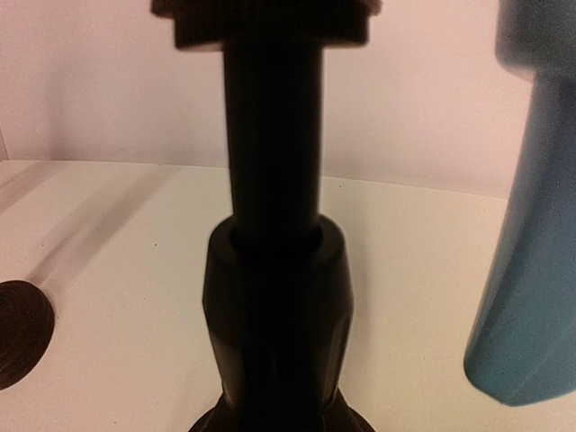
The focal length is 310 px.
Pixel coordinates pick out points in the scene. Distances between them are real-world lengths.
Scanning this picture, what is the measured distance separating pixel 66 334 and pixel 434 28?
505 millimetres

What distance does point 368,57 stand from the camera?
352 mm

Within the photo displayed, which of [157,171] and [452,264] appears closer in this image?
[452,264]

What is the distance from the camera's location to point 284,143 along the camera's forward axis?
3.8 centimetres

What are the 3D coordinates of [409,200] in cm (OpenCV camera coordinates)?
(16.2, -2.1, 37.1)

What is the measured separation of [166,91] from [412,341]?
0.444m

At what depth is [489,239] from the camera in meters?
0.300

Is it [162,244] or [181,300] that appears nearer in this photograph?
[181,300]

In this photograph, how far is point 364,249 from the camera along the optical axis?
0.936 ft

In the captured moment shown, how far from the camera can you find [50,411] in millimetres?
131

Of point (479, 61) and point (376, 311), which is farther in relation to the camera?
point (479, 61)

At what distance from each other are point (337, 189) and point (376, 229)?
93 mm

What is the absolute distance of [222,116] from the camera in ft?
1.407

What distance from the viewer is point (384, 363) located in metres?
0.182

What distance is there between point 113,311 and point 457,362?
0.844ft

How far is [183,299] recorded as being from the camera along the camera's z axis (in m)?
0.227

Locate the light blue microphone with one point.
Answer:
(531, 270)

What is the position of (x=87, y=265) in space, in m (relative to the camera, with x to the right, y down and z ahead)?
(-0.183, 0.047, 0.251)
